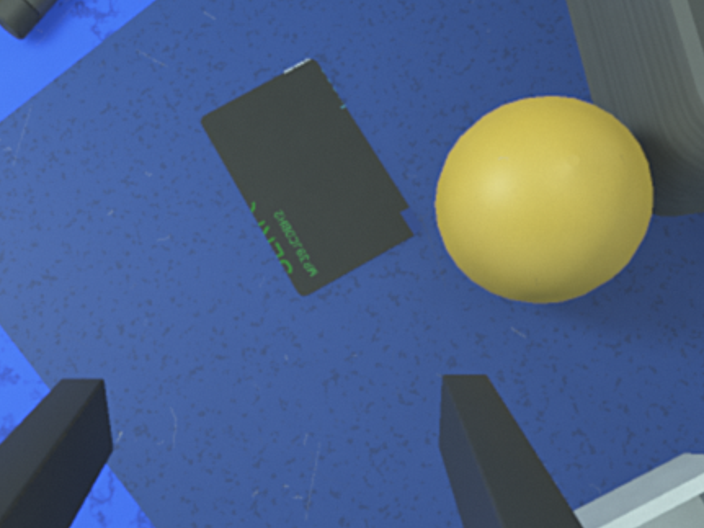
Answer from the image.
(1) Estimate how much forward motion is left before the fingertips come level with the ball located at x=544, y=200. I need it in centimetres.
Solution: ~7.6 centimetres
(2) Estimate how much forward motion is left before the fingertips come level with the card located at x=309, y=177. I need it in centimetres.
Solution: ~15.0 centimetres
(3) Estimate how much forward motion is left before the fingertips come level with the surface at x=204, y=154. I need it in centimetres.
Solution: ~15.8 centimetres
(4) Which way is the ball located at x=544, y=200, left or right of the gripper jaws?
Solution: right
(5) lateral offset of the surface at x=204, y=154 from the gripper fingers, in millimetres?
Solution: 39 millimetres left
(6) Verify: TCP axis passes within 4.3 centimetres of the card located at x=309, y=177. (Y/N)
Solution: Y
